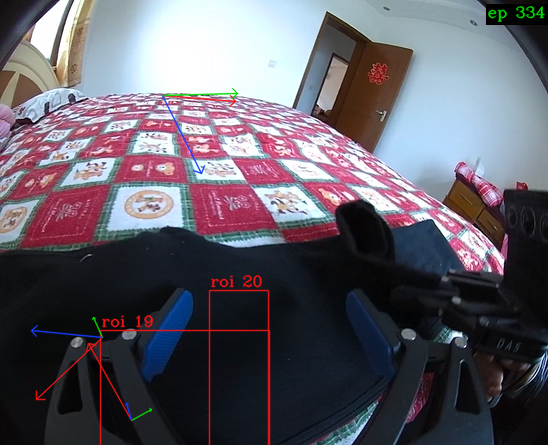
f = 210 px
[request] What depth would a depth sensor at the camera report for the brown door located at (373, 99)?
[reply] 201.0 cm.
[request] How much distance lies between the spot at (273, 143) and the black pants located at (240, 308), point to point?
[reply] 41.7 cm.
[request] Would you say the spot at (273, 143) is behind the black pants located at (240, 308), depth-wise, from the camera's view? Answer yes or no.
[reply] Yes.
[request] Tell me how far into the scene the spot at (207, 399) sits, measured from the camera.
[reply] 8.0 cm.
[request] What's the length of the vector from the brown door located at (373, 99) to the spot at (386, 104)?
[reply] 20.3 cm.
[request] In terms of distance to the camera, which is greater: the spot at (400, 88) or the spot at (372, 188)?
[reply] The spot at (400, 88).
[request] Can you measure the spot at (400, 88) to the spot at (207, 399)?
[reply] 290.2 cm.
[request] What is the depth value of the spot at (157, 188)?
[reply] 20.9 cm.
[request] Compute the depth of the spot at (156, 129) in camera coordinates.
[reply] 36.9 cm.
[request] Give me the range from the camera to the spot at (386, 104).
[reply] 188.2 cm.
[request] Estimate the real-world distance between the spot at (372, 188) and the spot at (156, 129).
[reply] 48.7 cm.
